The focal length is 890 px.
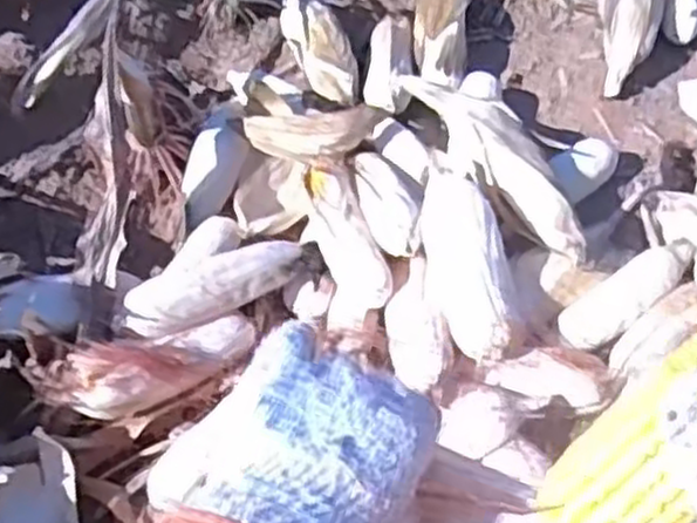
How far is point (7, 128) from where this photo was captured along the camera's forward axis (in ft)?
3.223

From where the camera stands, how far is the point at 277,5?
120.7cm

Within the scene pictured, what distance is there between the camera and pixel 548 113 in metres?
1.137

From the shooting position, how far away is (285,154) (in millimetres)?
1001

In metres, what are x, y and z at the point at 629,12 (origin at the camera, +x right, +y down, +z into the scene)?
(0.366, -0.324, 1.146)

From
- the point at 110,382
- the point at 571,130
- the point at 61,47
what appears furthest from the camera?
the point at 571,130

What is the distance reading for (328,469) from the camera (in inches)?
13.60

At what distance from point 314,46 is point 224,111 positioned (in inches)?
5.62

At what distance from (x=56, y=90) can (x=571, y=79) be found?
643 mm

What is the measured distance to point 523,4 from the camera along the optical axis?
48.84 inches

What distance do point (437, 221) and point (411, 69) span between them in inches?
10.90

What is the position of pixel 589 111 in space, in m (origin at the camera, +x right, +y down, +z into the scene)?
(0.309, -0.191, 1.133)

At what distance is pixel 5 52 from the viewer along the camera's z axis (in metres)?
1.010

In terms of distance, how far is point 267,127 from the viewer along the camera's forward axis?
3.223 ft

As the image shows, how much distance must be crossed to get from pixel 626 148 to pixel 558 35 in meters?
0.209

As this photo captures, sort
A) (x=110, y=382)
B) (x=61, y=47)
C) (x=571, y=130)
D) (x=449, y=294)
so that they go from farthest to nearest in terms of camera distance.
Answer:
1. (x=571, y=130)
2. (x=61, y=47)
3. (x=449, y=294)
4. (x=110, y=382)

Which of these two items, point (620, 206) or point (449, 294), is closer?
point (449, 294)

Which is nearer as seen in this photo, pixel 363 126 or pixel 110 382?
pixel 110 382

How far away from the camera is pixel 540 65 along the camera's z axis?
117.7 centimetres

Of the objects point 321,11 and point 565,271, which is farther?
point 321,11

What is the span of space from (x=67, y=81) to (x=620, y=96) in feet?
2.242

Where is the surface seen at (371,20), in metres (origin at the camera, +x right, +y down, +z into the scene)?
(0.032, -0.325, 1.195)

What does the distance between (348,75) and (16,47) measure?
379 millimetres
